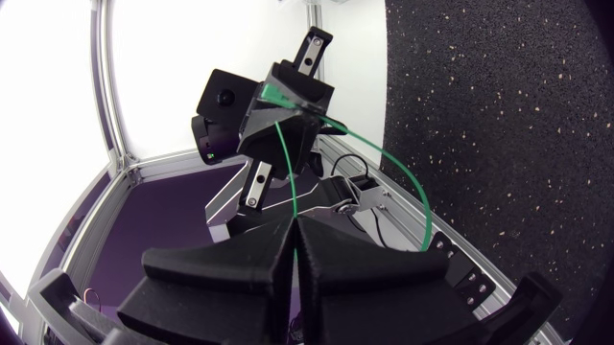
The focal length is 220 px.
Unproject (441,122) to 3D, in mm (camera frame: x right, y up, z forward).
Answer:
(237, 65, 299)

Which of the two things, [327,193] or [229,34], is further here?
[229,34]

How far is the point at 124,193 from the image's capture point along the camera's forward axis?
56.7 cm

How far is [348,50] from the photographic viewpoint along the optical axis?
534 mm

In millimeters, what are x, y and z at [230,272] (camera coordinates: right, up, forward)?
(-13, -22, 37)

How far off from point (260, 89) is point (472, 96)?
11.43 inches

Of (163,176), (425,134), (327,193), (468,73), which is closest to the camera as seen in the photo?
(468,73)

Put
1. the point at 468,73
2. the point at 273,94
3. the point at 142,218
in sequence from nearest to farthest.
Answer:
the point at 273,94 < the point at 468,73 < the point at 142,218

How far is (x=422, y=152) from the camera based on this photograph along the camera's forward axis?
0.359m

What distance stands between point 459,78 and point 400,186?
0.868 feet

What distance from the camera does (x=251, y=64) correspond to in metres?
0.669

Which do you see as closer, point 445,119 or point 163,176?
point 445,119

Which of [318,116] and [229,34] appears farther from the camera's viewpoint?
[229,34]

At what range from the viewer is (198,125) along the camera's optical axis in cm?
22.2

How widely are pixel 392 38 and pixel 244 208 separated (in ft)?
1.335

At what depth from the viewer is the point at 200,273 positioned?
3.6 centimetres

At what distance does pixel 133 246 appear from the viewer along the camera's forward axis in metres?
0.483

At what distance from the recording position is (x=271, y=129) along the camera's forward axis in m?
0.109

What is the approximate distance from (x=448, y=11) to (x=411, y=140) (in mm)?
256

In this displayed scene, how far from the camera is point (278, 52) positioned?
0.676 meters

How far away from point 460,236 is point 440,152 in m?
0.151

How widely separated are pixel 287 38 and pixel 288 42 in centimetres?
1.4

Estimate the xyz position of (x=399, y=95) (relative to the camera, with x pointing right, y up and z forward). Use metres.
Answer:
(0.201, 0.132, 0.386)
